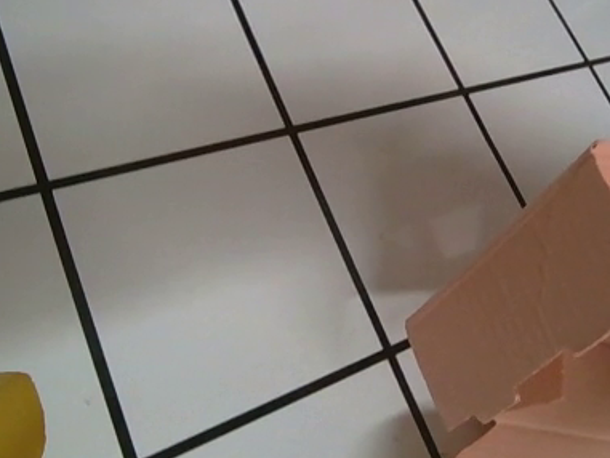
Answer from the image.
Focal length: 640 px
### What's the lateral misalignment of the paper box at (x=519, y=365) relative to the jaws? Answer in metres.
Right by 0.048 m.

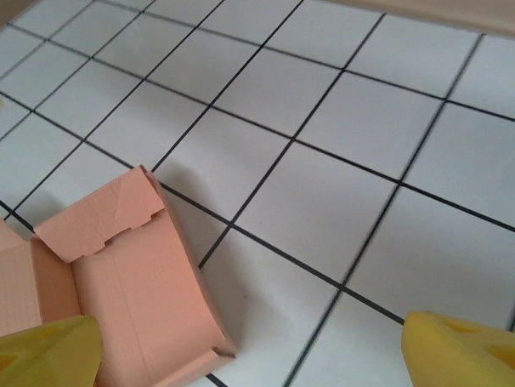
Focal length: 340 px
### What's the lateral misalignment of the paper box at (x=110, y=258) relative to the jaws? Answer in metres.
Left by 0.115 m.

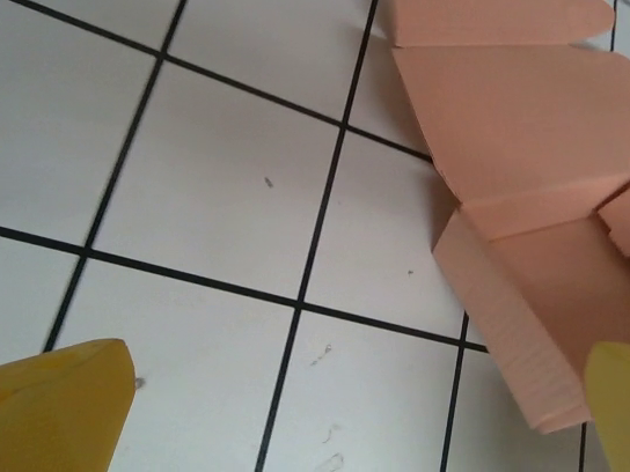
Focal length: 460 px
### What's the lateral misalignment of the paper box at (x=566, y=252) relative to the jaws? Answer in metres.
Right by 0.138 m.

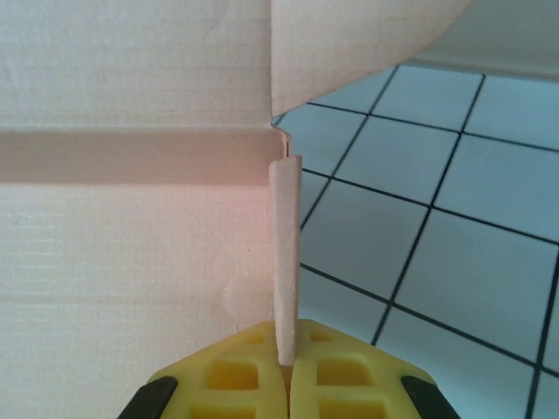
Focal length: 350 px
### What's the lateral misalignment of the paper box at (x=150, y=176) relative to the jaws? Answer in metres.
Left by 0.043 m.

